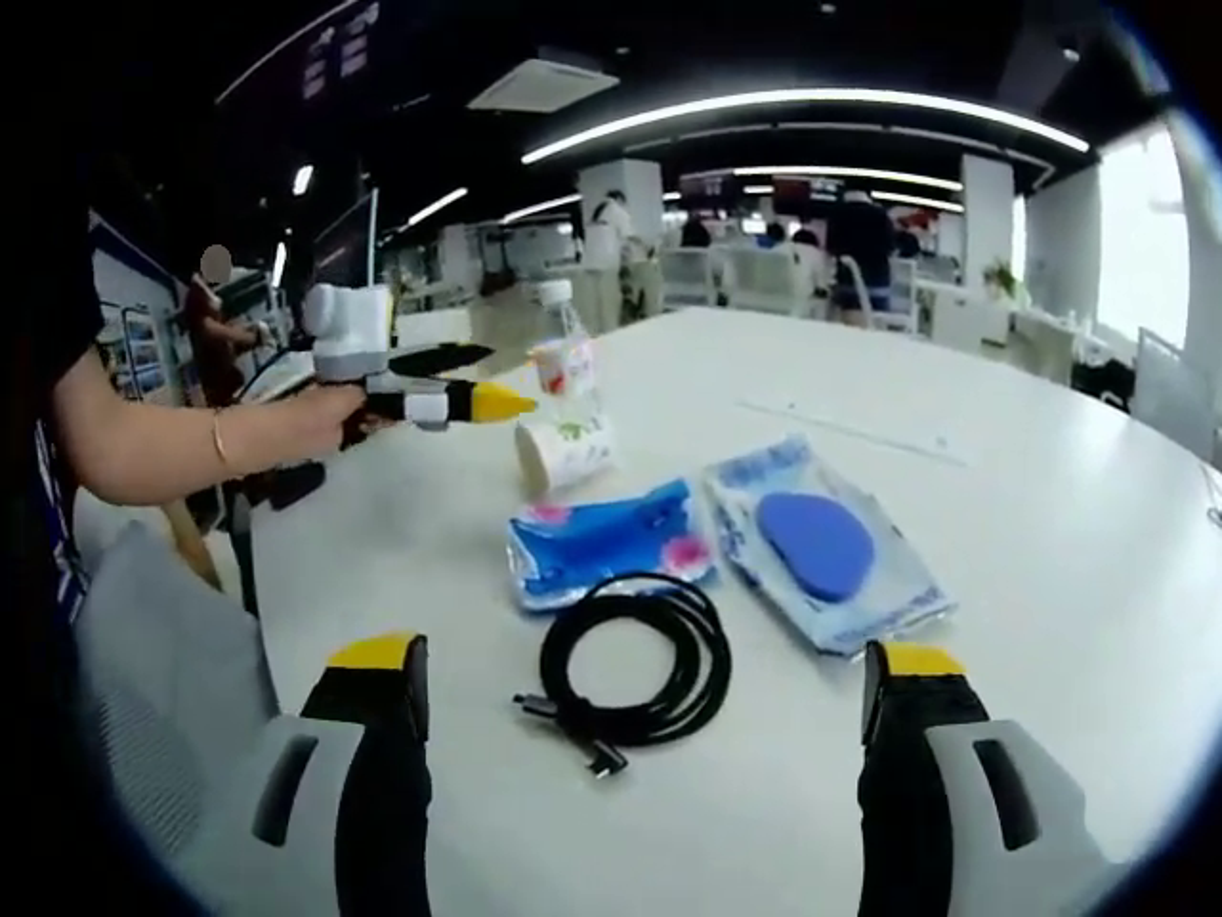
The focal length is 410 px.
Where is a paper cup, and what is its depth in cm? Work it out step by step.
Position in the image: (558, 453)
Edge pixels: (562, 424), (571, 485)
Size in the image = sqrt((571 - 562)^2 + (485 - 424)^2) = 62 px
True size ≈ 5.3 cm
Distance = focal length * true size / size in the image = 410 * 5.3 / 62 = 35.0 cm
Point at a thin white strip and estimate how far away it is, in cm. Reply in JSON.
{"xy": [569, 199], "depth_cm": 493.2}
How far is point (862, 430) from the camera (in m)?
0.415
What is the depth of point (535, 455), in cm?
33.0
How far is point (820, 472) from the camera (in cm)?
32.8
